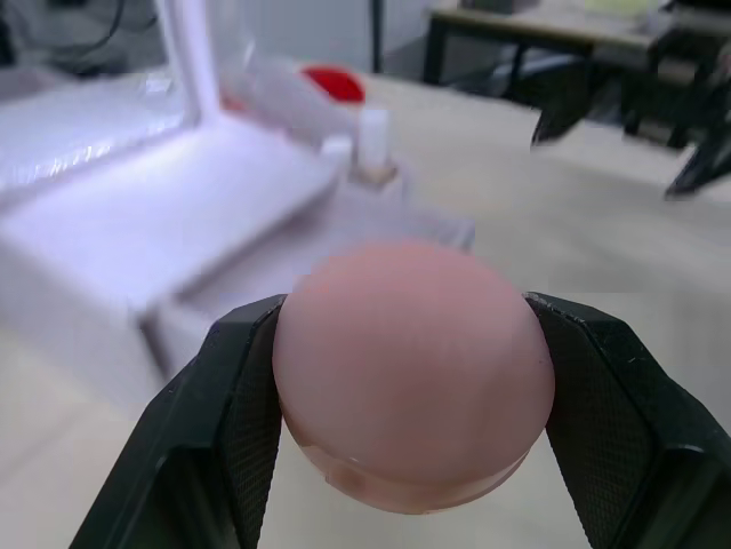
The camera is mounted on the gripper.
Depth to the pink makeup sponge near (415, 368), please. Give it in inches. About 3.1 inches
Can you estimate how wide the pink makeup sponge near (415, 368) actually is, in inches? About 2.0 inches
